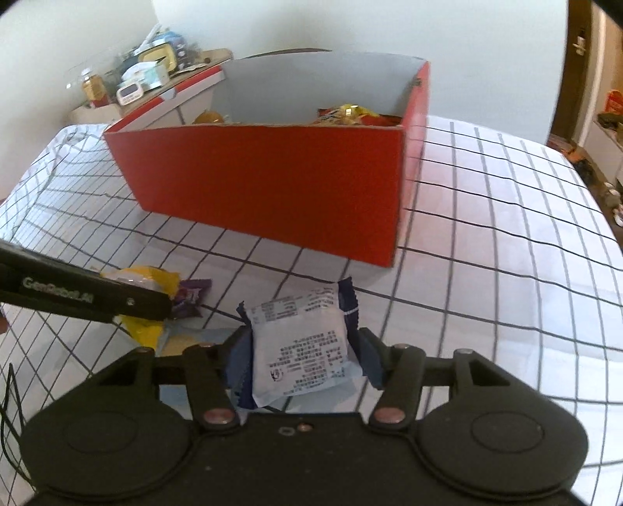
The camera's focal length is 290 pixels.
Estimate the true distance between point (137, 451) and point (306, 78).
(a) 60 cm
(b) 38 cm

b

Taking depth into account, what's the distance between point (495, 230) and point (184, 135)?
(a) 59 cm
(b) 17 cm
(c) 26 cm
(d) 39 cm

c

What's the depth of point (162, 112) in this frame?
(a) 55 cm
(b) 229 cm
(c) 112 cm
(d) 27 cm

d

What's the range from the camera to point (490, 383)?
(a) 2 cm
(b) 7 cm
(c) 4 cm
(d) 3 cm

b

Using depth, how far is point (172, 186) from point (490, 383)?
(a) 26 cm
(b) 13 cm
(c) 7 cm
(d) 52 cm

a

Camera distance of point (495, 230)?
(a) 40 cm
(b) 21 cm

b

